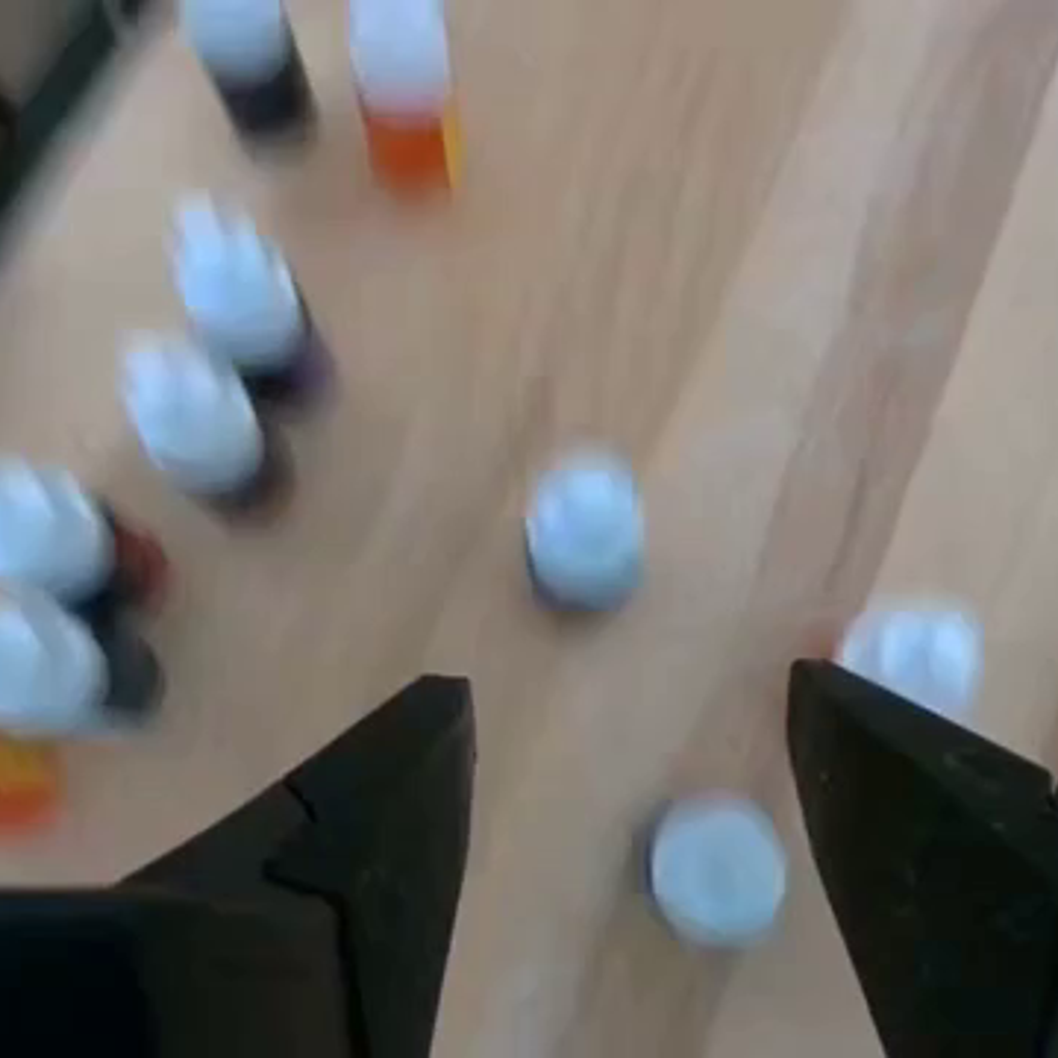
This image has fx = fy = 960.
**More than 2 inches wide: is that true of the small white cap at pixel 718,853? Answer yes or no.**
No

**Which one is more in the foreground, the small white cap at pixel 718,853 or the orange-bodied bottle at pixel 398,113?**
The small white cap

